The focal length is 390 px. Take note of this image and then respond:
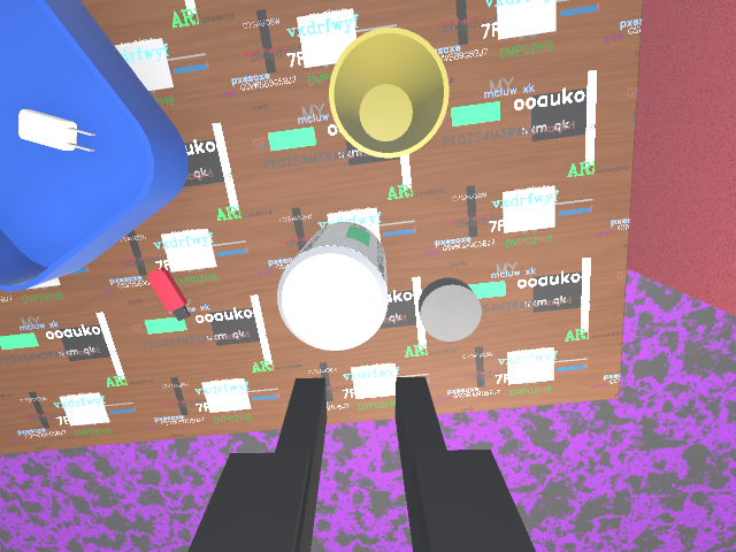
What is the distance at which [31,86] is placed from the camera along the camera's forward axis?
1.069 feet

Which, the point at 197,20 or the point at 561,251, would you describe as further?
the point at 561,251

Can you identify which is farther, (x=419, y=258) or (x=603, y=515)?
(x=603, y=515)

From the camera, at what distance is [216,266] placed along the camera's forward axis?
14.52 inches

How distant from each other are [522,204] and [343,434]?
3.660 ft

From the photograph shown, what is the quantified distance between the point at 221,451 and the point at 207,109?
1.26 meters

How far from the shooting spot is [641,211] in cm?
72.8

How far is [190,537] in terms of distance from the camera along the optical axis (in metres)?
1.42

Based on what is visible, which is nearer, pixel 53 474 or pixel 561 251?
pixel 561 251

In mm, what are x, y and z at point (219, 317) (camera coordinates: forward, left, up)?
(384, 145, -41)

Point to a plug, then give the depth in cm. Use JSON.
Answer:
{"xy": [169, 293], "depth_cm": 36.9}

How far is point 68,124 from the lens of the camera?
1.061 ft

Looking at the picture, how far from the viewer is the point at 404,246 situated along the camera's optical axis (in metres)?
0.36

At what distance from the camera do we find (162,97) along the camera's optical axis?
1.077 feet

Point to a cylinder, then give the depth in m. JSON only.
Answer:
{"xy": [449, 309], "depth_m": 0.352}

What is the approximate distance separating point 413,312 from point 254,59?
0.26 metres

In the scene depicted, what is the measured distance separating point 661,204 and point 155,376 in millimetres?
798

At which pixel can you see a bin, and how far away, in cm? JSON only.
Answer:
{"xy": [76, 179], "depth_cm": 34.7}

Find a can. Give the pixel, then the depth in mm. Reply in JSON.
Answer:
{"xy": [336, 288], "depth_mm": 256}

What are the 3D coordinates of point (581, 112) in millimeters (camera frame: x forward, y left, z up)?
(323, -175, 134)

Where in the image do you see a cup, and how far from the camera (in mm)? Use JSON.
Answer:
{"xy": [389, 92], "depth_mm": 319}

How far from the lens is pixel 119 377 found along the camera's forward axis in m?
0.41
